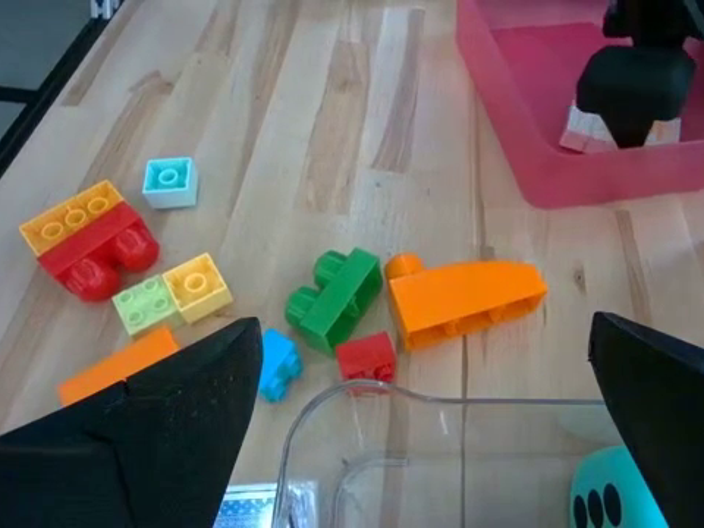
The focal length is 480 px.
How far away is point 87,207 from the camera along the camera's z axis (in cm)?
34.9

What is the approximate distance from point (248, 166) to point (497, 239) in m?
0.206

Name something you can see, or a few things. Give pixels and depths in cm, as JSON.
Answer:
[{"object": "card", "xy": [588, 129], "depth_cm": 37.7}]

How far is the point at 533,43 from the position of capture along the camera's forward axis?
18.60 inches

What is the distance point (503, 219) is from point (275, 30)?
31.1 centimetres

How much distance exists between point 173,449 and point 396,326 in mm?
248

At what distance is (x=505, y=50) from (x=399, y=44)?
106 millimetres

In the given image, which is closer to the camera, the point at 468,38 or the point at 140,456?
the point at 140,456

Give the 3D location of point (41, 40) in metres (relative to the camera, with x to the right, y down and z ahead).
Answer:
(-1.141, -0.828, 1.856)

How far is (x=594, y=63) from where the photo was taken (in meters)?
0.281

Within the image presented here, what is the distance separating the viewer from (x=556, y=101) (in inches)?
16.80

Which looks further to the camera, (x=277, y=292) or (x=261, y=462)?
(x=277, y=292)

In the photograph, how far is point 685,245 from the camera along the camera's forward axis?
1.114ft

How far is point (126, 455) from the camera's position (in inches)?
2.48

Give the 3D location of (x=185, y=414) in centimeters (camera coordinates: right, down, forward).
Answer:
(-2.5, 2.3, 7.6)

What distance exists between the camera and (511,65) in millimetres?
454

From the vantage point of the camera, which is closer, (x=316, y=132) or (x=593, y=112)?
(x=593, y=112)

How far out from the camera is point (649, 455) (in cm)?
8.4
